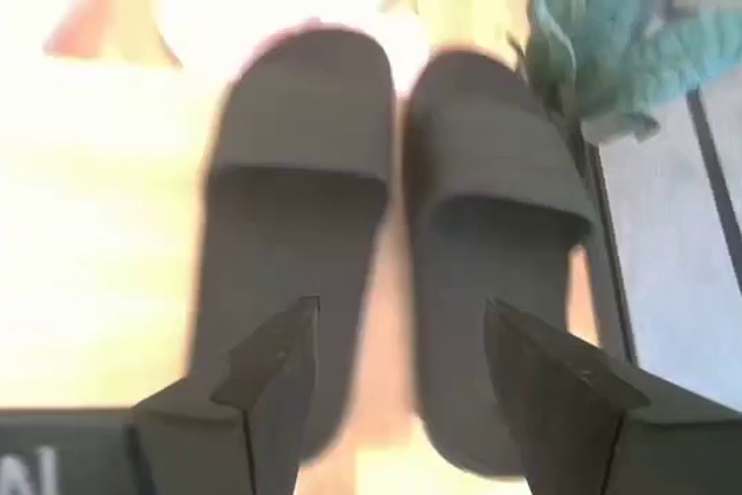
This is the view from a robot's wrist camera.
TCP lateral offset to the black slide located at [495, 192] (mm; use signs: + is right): 51
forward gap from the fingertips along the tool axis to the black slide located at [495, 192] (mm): 109
